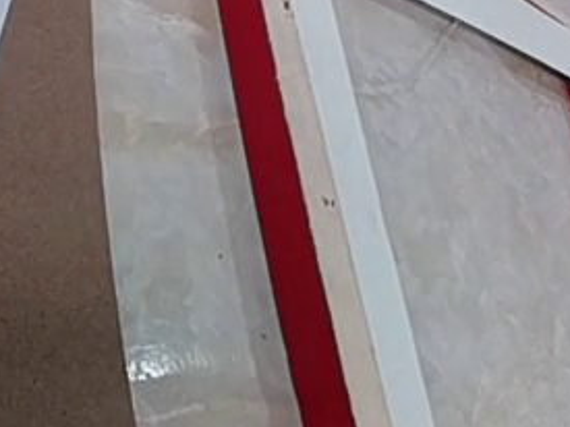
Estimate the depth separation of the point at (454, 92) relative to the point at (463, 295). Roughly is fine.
around 7 cm
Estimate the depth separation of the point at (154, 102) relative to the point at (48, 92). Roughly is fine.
around 3 cm
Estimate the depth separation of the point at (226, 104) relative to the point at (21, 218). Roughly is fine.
around 7 cm
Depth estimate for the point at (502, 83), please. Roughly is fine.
around 40 cm
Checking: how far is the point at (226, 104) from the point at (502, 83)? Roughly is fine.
around 22 cm
